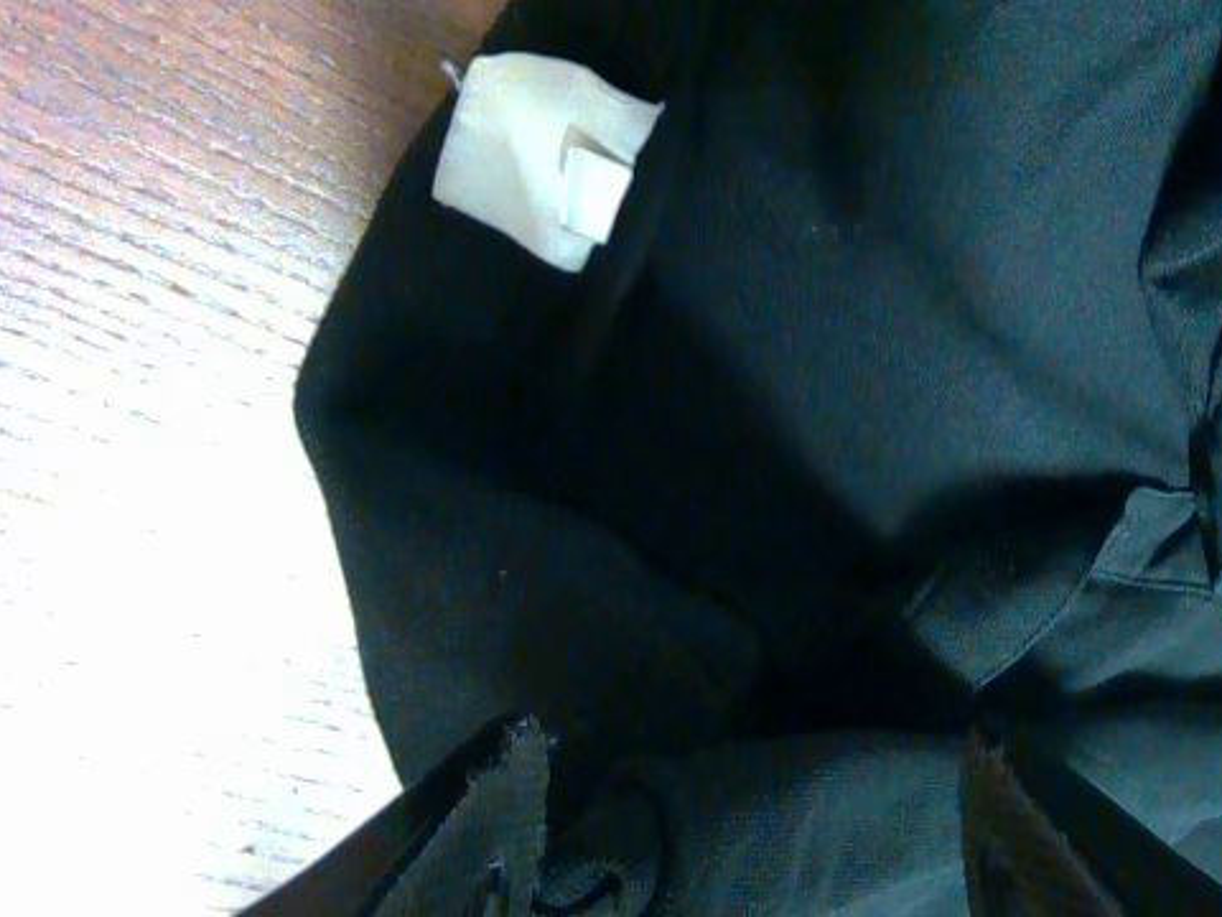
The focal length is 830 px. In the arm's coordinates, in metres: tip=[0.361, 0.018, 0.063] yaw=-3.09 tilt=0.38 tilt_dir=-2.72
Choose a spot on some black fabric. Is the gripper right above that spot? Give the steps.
Black fabric: pixel (1011, 416)
Going straight down, the gripper lands at: (612, 542)
Error right in the picture ~ 0.088 m
Error up in the picture ~ 0.015 m
Picture right, in the arm's axes = (cos(yaw), sin(yaw)) = (cos(-3.09), sin(-3.09)) = (-0.999, -0.052)
Picture up, in the arm's axes = (-sin(yaw), cos(yaw)) = (0.052, -0.999)
Move = error right * picture right + error up * picture up = 0.088 * (-0.999, -0.052) + 0.015 * (0.052, -0.999) = (-0.087, -0.020) m
New position = tip + move = (0.361, 0.018) + (-0.087, -0.020) = (0.274, -0.002) m
Length of the move = sqrt((-0.087)**2 + (-0.020)**2) = 0.089 m
Lined up (within 0.02 m)? 0.089 >= 0.02, so no
